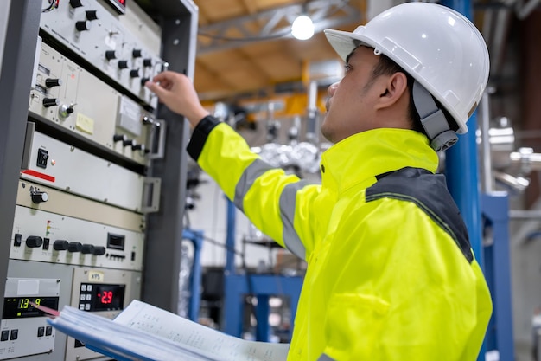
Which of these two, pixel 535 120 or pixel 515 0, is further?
pixel 535 120

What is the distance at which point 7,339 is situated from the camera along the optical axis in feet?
3.04

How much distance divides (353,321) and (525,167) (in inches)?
87.9

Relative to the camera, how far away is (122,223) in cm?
134

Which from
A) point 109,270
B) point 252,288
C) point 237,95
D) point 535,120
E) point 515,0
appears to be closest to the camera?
point 109,270

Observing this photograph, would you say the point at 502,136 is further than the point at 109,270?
Yes

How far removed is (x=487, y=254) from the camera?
264 cm

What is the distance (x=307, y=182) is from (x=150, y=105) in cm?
54

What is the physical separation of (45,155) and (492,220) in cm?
201

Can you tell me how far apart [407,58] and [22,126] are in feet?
2.56

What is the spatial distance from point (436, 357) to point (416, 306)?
0.07 metres

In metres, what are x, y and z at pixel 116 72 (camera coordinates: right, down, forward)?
(-0.42, -0.29, 1.29)

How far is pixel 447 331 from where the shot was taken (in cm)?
67

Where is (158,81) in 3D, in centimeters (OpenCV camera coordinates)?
(-35, -31, 148)

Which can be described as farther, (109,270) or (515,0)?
(515,0)

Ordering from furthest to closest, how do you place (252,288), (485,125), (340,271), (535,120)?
(535,120) > (252,288) > (485,125) > (340,271)

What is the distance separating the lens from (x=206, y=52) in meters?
5.36

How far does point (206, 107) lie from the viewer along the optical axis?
7578 millimetres

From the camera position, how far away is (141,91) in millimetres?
1421

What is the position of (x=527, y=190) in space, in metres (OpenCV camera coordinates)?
(3.63, 0.15, 6.71)

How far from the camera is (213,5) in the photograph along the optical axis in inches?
189

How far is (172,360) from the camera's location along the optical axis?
2.39ft

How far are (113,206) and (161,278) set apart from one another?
271 mm
